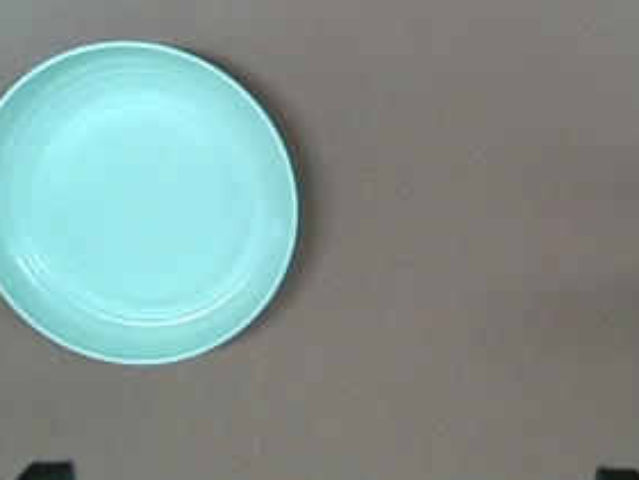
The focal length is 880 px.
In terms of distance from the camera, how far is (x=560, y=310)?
0.557 meters

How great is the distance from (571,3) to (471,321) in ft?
0.685

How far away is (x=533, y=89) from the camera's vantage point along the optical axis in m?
0.524

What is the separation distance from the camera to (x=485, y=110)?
0.530 meters

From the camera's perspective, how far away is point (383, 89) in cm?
53.2

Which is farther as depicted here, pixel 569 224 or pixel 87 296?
pixel 87 296

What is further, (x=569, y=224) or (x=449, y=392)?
(x=449, y=392)

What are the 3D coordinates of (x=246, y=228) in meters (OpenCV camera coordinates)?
(-0.044, -0.008, 0.557)

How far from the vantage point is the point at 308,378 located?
1.919 feet

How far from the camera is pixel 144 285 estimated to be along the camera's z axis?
1.883 ft

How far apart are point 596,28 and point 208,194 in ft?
0.850

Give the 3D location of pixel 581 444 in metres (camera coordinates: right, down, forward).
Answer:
(0.173, 0.135, 0.579)

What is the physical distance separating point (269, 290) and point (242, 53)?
145 mm

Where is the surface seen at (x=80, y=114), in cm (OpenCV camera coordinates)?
(-14.5, -7.8, 55.0)

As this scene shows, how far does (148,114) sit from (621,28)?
11.52 inches

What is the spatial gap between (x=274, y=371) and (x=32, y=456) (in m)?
0.174

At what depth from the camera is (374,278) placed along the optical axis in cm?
56.3

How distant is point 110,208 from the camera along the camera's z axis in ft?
1.848

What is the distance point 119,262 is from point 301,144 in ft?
0.453

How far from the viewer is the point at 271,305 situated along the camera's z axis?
1.885 ft
